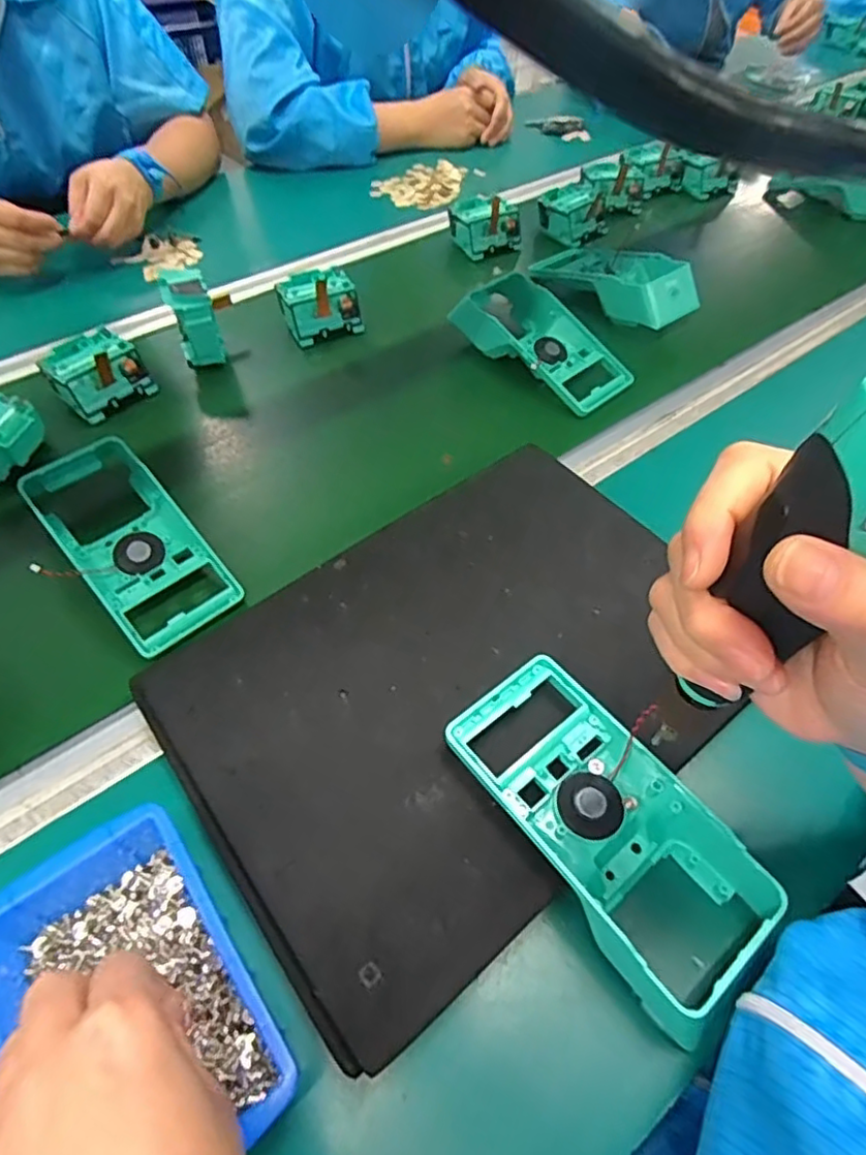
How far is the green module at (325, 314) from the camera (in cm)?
66.2
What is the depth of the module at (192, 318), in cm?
60.1
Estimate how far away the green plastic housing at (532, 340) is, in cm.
62.3
